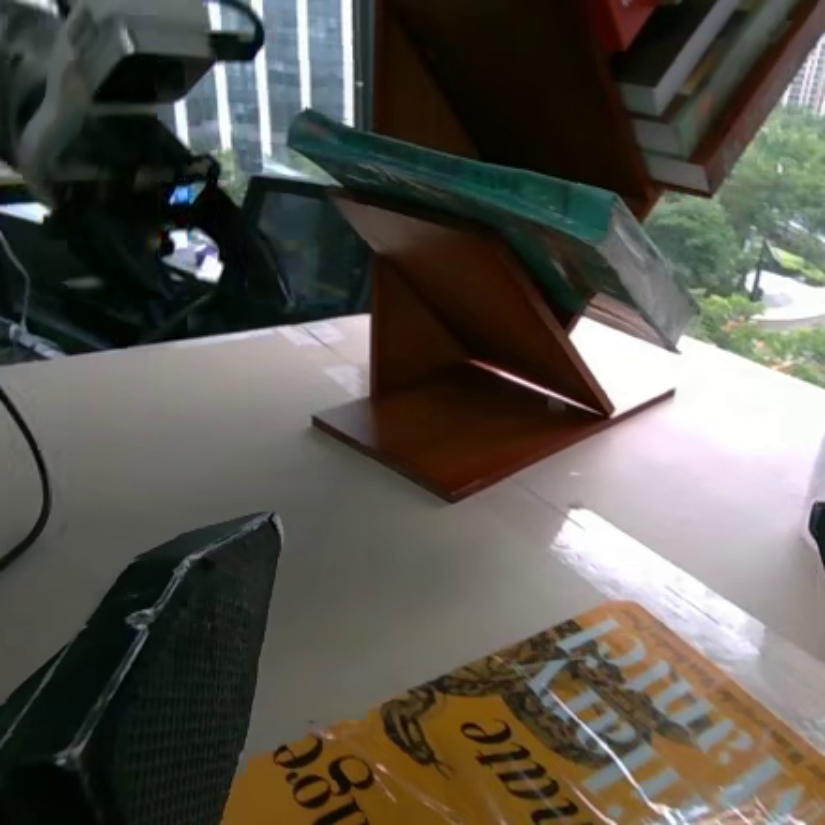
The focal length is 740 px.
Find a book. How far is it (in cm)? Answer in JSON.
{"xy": [488, 197], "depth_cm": 36.0}
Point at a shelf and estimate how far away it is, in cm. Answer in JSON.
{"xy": [467, 355], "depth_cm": 62.0}
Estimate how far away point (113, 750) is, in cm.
6.0
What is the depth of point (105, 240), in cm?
32.4
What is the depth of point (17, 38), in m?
0.317
